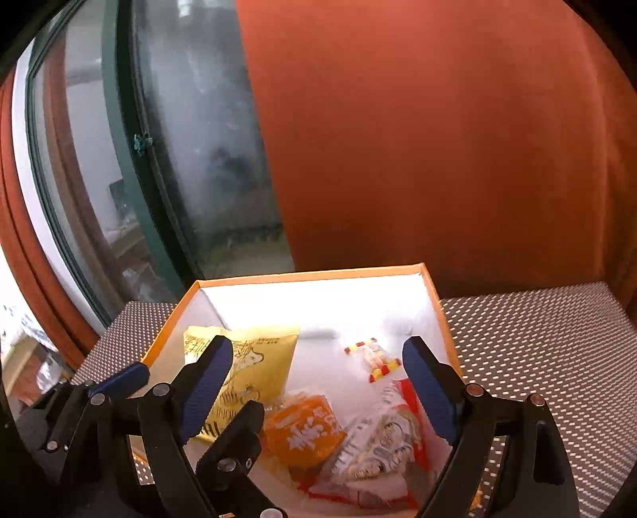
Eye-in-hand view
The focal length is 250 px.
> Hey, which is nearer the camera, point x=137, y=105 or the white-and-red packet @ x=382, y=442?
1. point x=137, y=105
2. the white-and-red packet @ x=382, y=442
2.
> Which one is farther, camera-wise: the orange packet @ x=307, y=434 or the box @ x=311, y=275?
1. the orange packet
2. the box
2.
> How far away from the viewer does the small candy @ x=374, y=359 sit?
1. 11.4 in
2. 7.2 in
1.
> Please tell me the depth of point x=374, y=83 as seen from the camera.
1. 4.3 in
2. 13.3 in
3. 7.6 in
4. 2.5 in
3.
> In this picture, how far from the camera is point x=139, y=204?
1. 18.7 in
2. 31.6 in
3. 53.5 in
1.
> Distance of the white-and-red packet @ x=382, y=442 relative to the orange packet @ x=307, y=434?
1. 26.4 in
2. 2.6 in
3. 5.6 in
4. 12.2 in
2.
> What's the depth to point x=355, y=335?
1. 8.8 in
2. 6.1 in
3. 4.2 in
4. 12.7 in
4.
